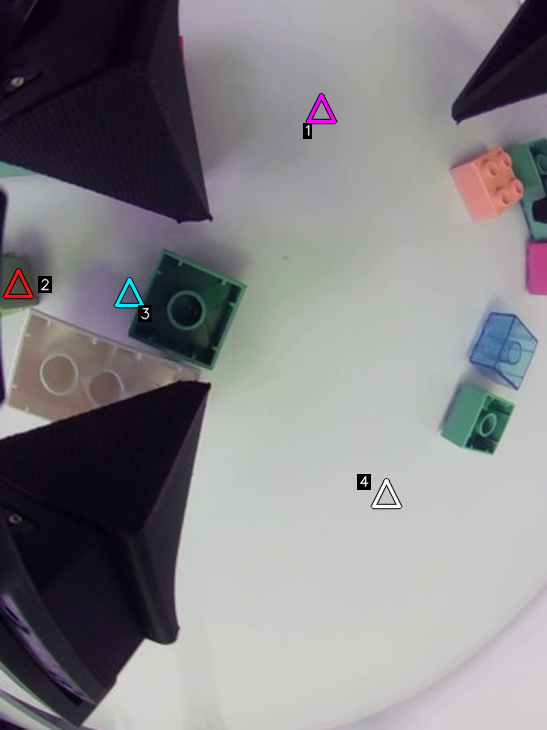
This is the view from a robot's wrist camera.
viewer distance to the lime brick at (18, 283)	10.3 centimetres
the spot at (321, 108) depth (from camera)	12.2 centimetres
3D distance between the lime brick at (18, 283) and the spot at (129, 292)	4.7 centimetres
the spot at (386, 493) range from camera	17.6 centimetres
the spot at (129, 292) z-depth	12.6 centimetres
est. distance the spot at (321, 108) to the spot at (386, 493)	19.7 centimetres
